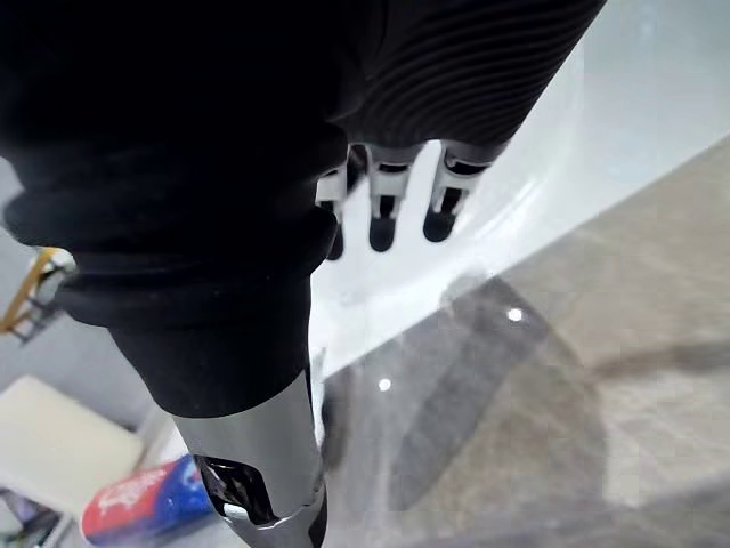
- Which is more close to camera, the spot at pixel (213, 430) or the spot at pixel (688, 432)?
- Between the spot at pixel (213, 430) and the spot at pixel (688, 432), the one that comes first in depth is the spot at pixel (213, 430).
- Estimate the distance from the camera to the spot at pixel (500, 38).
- The camera is separated from the spot at pixel (500, 38) by 2.4 inches.
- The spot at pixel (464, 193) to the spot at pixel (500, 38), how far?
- The direct distance between the spot at pixel (464, 193) and the spot at pixel (500, 38) works out to 3.0 inches.
